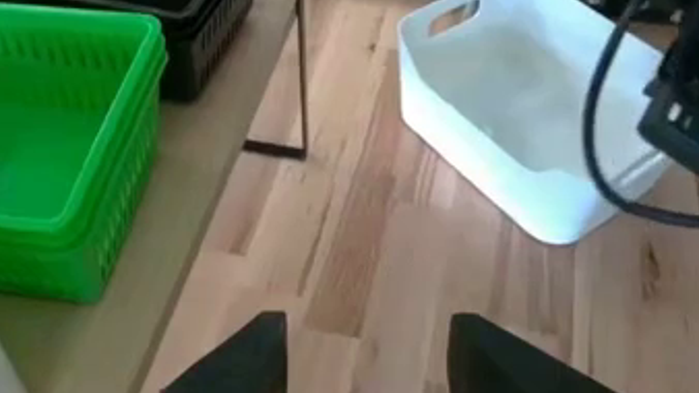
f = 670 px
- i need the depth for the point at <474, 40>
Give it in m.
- 0.577 m from the camera.
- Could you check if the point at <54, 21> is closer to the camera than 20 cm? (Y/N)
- N.
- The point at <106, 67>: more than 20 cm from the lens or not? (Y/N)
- Y.
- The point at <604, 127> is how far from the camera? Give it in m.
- Somewhere near 0.547 m.
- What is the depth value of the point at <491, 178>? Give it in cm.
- Roughly 49.4 cm.
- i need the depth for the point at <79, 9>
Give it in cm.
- It's 29.3 cm away.
